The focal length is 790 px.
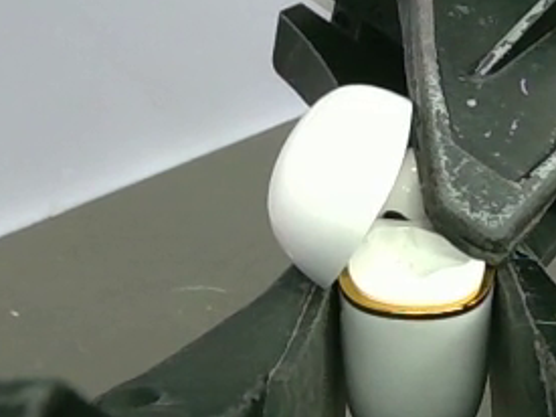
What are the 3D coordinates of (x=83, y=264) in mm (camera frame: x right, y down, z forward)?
(-158, 45, 697)

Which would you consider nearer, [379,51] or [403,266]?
[403,266]

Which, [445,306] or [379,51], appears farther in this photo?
[379,51]

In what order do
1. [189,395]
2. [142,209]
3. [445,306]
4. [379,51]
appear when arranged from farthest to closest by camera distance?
[142,209] → [379,51] → [445,306] → [189,395]

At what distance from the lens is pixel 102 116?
32.16 inches

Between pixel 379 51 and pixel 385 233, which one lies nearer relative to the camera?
pixel 385 233

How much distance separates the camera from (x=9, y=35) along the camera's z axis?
727mm

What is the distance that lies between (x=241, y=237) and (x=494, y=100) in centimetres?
58.7

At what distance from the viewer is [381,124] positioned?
122 millimetres

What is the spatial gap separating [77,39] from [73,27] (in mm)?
12

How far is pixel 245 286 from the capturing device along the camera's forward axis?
0.65 meters

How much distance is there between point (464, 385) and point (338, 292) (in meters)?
0.02

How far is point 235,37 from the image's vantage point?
2.960 ft

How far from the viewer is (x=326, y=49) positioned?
0.21 m

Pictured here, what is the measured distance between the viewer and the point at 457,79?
0.14 metres

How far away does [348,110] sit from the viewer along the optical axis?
0.12 m

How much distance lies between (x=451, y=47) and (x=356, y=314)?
58mm

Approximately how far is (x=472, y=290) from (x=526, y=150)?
2.9cm

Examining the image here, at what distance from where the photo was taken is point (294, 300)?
0.361 ft

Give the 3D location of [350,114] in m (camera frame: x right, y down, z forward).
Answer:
(0.012, -0.015, 0.124)

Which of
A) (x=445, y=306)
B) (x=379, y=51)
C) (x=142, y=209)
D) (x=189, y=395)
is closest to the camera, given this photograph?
(x=189, y=395)

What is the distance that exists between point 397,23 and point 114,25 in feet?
2.07

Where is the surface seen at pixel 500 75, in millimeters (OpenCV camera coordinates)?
(40, -24, 139)
